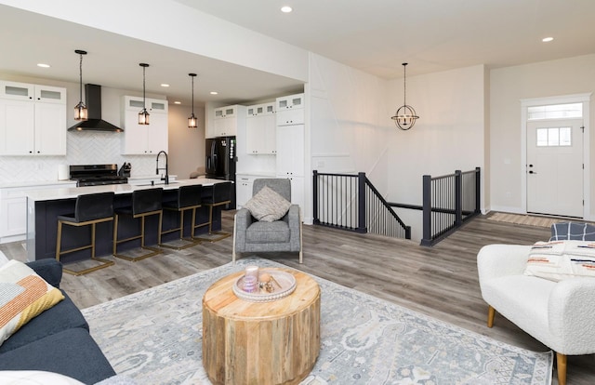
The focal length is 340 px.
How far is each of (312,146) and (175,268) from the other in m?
3.51

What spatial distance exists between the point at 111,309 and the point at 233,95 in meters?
5.85

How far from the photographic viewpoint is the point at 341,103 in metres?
7.14

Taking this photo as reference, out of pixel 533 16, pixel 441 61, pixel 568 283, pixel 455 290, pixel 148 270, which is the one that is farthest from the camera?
pixel 441 61

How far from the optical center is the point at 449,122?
25.2ft

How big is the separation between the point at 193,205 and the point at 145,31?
2461 mm

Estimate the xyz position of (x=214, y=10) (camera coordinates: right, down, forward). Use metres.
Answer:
(-1.12, -2.44, 4.50)

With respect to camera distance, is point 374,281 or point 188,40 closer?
point 374,281

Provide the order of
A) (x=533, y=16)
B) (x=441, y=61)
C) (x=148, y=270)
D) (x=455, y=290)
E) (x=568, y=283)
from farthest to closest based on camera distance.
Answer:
(x=441, y=61) > (x=533, y=16) > (x=148, y=270) > (x=455, y=290) > (x=568, y=283)

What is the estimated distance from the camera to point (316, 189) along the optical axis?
6527mm

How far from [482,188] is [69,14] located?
765cm

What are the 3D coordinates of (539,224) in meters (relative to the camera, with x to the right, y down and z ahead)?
(4.57, 0.60, 6.33)

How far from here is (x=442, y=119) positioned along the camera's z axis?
7.79 m

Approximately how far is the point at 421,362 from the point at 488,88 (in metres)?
7.21

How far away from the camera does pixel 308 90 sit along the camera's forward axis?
6.39m

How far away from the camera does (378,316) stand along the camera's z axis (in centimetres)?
282

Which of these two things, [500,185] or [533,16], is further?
[500,185]

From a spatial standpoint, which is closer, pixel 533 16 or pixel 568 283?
pixel 568 283

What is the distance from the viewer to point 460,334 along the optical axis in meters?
2.55

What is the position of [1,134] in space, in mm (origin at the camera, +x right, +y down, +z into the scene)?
(-4897, -961, 5551)

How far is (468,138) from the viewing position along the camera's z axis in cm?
743

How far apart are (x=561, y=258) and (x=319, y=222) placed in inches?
176

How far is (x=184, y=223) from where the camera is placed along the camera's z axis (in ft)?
18.3
